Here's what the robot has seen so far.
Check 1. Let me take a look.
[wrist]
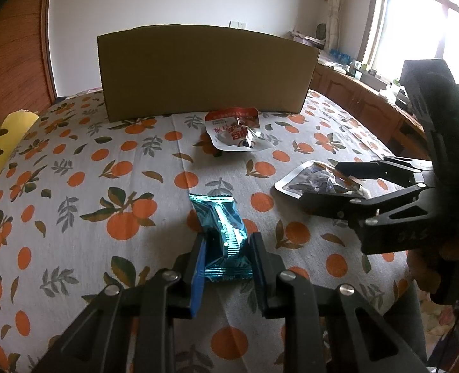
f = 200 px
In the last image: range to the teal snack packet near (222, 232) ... 4.5 in
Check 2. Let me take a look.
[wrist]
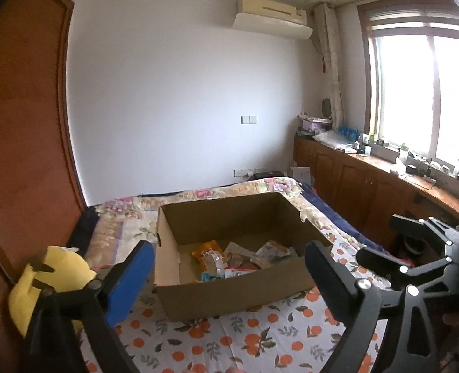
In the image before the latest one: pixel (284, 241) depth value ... 5.5 in
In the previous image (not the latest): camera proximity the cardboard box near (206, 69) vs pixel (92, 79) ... the cardboard box near (206, 69)
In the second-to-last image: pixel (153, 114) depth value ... 9.4 in
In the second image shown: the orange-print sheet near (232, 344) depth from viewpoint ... 9.9 in
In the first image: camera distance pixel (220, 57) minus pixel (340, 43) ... -46.8 in
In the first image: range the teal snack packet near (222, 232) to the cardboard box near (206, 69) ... 7.9 in
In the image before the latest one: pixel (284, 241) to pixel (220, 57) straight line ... 8.5 in
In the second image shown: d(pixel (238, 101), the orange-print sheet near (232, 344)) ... 80.0 in
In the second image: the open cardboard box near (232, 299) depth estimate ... 11.2 in
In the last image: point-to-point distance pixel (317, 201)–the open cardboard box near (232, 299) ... 43.9 in
